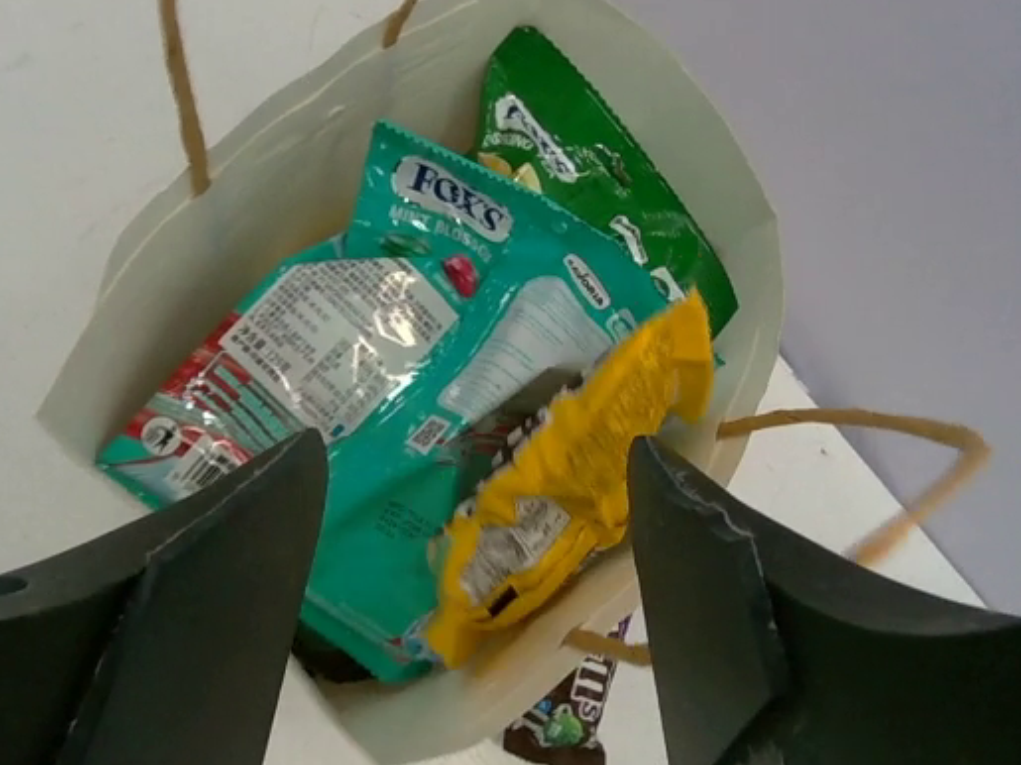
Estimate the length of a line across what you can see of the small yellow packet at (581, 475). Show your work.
Actual size ≈ 12.6 cm
Edge pixels: (432, 649), (708, 329)
Apparent size = √((708 − 432)² + (649 − 329)²) = 423 px
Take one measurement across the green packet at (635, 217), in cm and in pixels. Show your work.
Actual size ≈ 12.5 cm
Edge pixels: (487, 69), (732, 315)
Apparent size = √((732 − 487)² + (315 − 69)²) = 347 px
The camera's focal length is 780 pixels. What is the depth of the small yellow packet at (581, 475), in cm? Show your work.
Depth = focal length × actual size / apparent size = 780 × 12.6 / 423 = 23.2 cm
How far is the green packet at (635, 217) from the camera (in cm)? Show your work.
Depth = focal length × actual size / apparent size = 780 × 12.5 / 347 = 28.1 cm
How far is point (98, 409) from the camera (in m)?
0.21
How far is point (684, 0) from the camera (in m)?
0.45
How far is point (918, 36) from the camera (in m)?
0.37
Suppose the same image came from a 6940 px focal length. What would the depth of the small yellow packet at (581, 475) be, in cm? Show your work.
Depth = focal length × actual size / apparent size = 6940 × 12.6 / 423 = 206.7 cm
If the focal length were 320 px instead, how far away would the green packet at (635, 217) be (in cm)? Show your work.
Depth = focal length × actual size / apparent size = 320 × 12.5 / 347 = 11.5 cm
